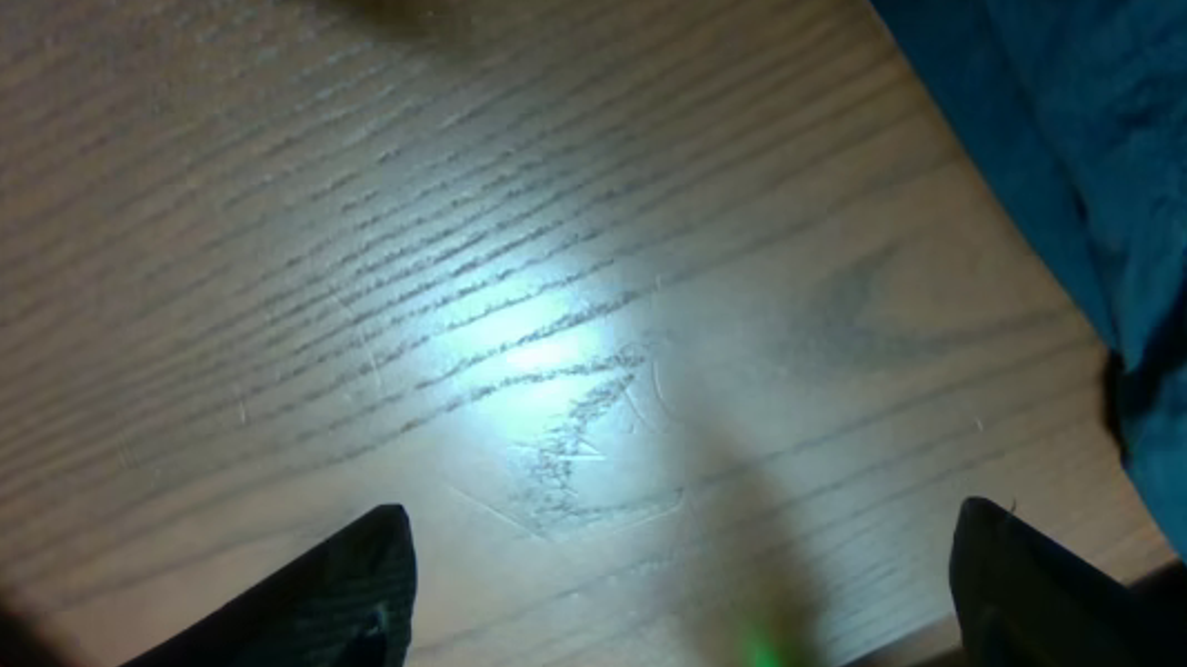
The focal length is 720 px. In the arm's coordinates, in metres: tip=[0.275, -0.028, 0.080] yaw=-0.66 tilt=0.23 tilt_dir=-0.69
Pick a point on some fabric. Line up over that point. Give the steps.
Fabric: at (1145, 41)
Spot straight below the gripper: (593, 281)
Offset right in the image ≈ 0.121 m
Offset up in the image ≈ 0.056 m
Image right, in the arm's axes = (cos(yaw), sin(yaw)) = (cos(-0.66), sin(-0.66)) = (0.790, -0.613)
Image up, in the arm's axes = (-sin(yaw), cos(yaw)) = (0.613, 0.790)
Move = offset right * image right + offset up * image up = 0.121 * (0.790, -0.613) + 0.056 * (0.613, 0.790) = (0.130, -0.030) m
Target = tip + move = (0.275, -0.028) + (0.130, -0.030) = (0.405, -0.058) m
Length of the move = sqrt(0.130^2 + (-0.030)^2) = 0.133 m
Lined up before the move (within 0.02 m)? 0.133 >= 0.02, so no
